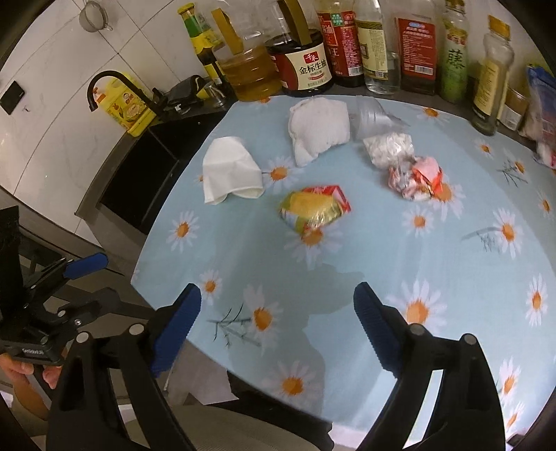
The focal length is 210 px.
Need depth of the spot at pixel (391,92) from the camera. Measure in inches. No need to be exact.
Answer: 10 in
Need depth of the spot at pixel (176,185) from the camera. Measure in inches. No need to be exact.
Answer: 13 in
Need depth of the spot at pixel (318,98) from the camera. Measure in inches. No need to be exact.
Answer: 9 in
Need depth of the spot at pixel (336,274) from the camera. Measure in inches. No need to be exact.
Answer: 8 in
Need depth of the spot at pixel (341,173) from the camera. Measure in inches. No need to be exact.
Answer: 9 in
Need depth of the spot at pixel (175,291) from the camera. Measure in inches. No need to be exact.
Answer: 10 in
